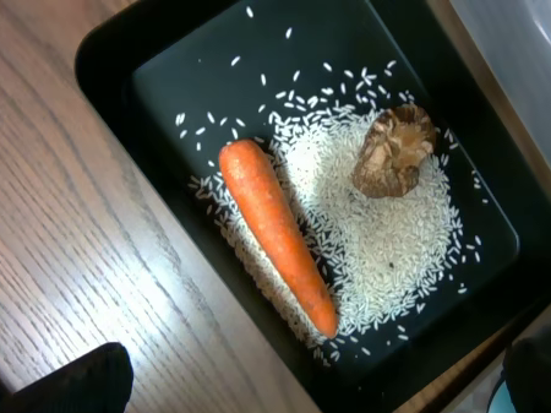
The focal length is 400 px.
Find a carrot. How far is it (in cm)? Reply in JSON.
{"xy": [247, 170], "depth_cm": 22.6}
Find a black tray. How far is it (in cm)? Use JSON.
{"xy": [152, 65], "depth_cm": 24.5}
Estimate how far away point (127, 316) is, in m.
0.25
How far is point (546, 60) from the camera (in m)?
0.22
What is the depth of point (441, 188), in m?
0.27
